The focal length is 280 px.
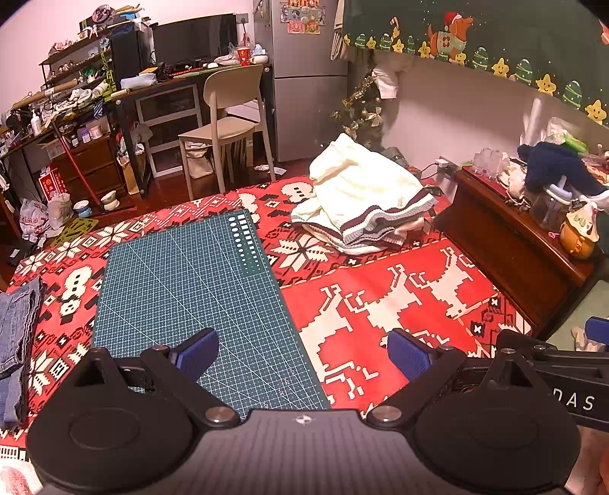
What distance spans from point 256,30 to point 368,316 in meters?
2.156

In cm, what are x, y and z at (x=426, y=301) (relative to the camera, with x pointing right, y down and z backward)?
(17.7, 5.2, -37.9)

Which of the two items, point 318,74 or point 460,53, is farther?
point 318,74

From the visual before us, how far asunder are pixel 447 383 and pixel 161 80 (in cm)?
194.5

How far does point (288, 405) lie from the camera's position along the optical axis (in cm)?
28.1

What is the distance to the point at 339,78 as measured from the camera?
1.579 meters

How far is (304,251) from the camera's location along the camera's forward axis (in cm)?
46.3

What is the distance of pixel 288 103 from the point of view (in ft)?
5.287

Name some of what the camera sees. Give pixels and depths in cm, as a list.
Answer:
- cluttered desk [152, 88]: 127.1 cm
- beige chair [228, 122]: 135.2 cm
- cream knitted sweater [362, 202]: 48.9 cm
- green cutting mat [190, 305]: 38.5 cm
- red-and-white patterned blanket [400, 305]: 37.7 cm

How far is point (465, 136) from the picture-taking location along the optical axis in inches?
40.42

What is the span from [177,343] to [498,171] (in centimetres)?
90.7

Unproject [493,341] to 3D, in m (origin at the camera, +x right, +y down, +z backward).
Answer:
(0.264, 0.106, -0.320)

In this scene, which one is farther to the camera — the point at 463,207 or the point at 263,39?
the point at 263,39

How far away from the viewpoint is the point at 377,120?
1.509 m

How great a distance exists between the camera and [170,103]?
1632 mm

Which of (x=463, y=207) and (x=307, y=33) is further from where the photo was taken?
(x=307, y=33)

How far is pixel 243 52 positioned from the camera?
1.346m

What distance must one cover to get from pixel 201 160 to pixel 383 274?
68.88 inches
